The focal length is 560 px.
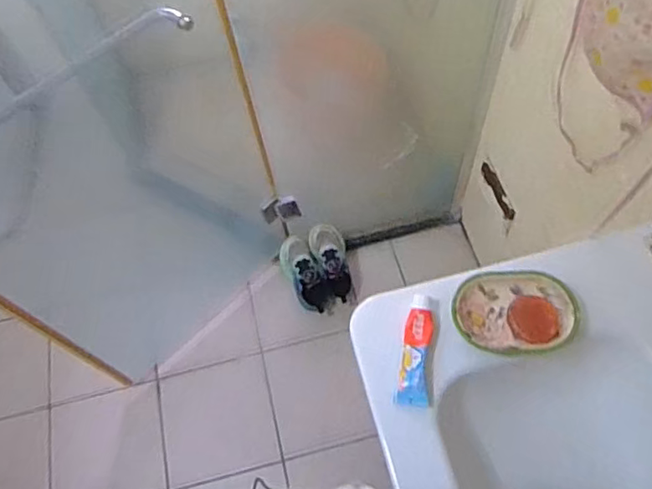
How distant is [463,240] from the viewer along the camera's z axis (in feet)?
5.780

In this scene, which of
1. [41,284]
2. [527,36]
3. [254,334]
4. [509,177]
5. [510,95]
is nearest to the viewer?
[527,36]

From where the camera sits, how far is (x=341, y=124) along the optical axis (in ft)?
5.711

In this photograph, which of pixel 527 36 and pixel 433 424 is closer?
pixel 433 424

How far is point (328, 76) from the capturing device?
5.601 ft

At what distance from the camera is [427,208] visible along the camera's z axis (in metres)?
1.766

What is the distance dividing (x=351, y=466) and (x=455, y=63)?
1.171 m

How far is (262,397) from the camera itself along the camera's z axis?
1587 millimetres

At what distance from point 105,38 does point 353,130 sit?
3.038 feet

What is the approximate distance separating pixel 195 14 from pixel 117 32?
0.271 metres

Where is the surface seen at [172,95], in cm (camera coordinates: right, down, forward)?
(-54.9, -53.7, 201.7)

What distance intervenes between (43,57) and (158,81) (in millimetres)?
369

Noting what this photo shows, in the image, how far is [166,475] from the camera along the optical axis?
4.982 feet

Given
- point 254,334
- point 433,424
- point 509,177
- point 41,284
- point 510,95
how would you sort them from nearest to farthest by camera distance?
point 433,424 < point 510,95 < point 509,177 < point 254,334 < point 41,284

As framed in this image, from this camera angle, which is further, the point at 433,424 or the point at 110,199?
the point at 110,199

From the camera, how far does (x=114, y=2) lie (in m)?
1.873

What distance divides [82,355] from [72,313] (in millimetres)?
344

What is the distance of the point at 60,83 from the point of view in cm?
192.0

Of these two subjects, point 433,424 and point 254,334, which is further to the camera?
point 254,334

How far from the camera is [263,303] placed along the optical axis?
168.1 cm

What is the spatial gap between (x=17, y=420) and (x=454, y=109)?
1601 millimetres

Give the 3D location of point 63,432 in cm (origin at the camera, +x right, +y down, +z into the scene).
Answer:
(-76.6, 54.8, 164.4)

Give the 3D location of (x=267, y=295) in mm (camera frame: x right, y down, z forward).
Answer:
(-176, 152, 1683)
